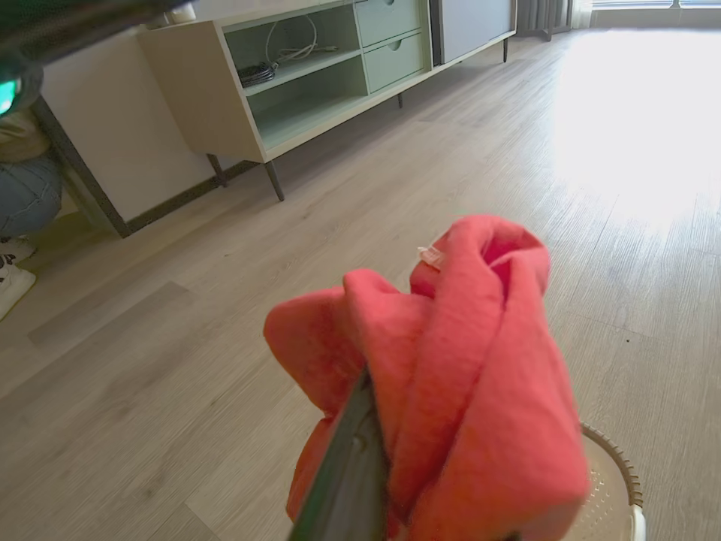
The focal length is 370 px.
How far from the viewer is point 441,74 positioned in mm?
2221

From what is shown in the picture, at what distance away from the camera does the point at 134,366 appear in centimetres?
83.1

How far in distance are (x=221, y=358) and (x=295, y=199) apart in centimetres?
65.0

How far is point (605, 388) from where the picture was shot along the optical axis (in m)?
0.542

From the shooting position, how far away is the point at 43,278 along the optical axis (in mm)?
1219

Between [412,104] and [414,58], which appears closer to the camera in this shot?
[414,58]

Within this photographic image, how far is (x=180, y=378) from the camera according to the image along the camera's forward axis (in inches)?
30.45

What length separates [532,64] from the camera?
6.745 feet

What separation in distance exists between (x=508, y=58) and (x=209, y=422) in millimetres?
2577

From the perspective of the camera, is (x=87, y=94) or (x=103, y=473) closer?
(x=103, y=473)

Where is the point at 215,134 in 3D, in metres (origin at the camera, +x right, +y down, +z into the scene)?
(-0.456, -0.432, 1.223)

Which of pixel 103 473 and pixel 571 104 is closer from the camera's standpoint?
pixel 103 473

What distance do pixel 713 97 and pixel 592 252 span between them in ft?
4.043

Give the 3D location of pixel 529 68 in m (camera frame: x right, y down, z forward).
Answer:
(0.970, -1.171, 2.021)

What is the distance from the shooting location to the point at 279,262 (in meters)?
1.009

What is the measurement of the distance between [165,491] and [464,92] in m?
1.979

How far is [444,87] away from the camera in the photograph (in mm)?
1986
